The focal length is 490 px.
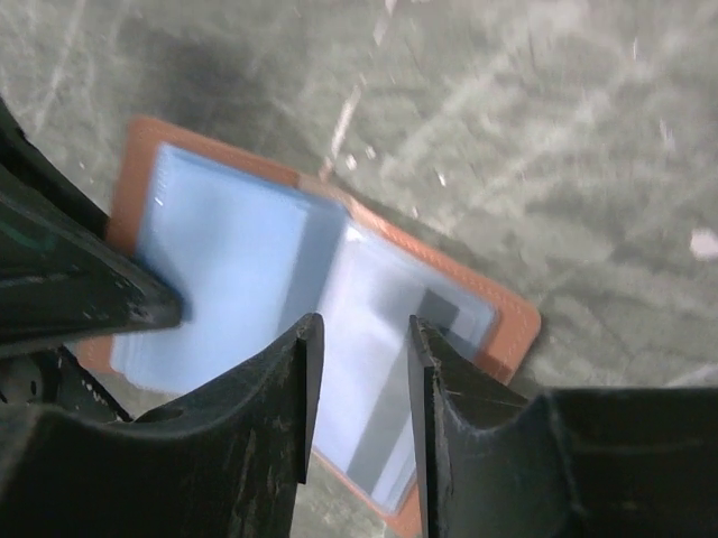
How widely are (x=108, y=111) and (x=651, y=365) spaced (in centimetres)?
26.1

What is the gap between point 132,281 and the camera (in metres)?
0.17

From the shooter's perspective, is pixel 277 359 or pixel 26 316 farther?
pixel 26 316

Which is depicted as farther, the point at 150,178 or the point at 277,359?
the point at 150,178

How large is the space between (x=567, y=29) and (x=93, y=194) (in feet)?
0.80

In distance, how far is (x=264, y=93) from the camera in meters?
0.19

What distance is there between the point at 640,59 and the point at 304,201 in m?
0.11

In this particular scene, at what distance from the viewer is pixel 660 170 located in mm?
124

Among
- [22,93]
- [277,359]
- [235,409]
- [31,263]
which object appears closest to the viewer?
[235,409]

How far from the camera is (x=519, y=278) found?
0.490 ft

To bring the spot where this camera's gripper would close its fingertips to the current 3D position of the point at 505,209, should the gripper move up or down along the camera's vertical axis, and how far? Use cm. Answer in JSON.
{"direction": "up", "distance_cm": 3.6}

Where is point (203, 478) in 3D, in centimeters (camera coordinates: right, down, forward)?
(-1.9, 2.6, 6.1)

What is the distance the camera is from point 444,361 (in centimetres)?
10.4

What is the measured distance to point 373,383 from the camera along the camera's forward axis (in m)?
0.18

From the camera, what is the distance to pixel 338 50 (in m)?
0.17

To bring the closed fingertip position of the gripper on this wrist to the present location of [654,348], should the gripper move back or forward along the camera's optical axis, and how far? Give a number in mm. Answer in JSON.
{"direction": "back", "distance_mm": 18}

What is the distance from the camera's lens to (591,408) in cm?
3.4

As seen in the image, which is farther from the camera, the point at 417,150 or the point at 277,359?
the point at 417,150

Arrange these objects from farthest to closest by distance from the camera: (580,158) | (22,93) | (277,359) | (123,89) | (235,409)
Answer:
1. (22,93)
2. (123,89)
3. (580,158)
4. (277,359)
5. (235,409)

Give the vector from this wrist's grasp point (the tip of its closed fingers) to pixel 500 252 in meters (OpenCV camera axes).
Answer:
(0.043, -0.023, 0.002)

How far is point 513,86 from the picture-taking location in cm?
14.1

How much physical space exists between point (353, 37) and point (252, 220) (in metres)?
0.07

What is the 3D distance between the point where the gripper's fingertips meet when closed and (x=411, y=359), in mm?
19

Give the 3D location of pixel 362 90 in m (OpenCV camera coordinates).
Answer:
(0.002, -0.062, 0.169)

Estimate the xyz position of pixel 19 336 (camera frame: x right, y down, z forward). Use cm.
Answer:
(-11.1, 2.2, 16.4)

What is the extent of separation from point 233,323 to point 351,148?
0.255 ft

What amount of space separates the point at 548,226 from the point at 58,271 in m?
0.16
